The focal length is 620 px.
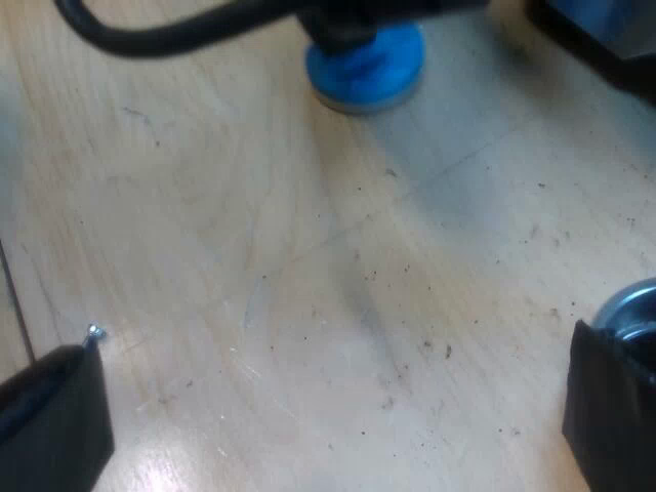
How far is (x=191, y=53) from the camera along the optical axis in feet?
0.96

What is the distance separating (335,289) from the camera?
0.22 meters

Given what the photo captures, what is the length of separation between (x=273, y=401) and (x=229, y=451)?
0.066 ft

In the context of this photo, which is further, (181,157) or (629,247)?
(181,157)

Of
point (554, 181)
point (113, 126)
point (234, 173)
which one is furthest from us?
point (113, 126)

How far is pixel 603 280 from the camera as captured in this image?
21.0cm

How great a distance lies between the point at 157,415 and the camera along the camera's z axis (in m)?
0.20

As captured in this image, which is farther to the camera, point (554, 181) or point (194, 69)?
point (194, 69)

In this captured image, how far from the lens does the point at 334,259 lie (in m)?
0.23

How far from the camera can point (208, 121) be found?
0.886 feet

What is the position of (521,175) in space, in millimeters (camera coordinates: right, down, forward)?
(69, -31, 236)

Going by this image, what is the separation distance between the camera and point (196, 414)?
0.20m

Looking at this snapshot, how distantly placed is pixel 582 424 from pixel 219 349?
13.7cm

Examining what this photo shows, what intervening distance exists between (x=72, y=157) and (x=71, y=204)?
0.085ft

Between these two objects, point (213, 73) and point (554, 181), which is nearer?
point (554, 181)

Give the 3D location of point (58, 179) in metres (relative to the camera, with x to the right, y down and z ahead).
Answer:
(-0.115, -0.032, 0.262)

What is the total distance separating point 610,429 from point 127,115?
244 mm

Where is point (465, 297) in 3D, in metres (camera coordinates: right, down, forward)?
(0.044, 0.014, 0.213)

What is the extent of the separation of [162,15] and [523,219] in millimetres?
205

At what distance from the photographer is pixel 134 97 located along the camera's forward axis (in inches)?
11.13

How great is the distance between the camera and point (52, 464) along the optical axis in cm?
8.4

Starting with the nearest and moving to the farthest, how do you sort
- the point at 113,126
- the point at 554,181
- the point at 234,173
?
the point at 554,181 < the point at 234,173 < the point at 113,126

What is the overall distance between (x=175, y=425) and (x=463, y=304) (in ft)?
0.34
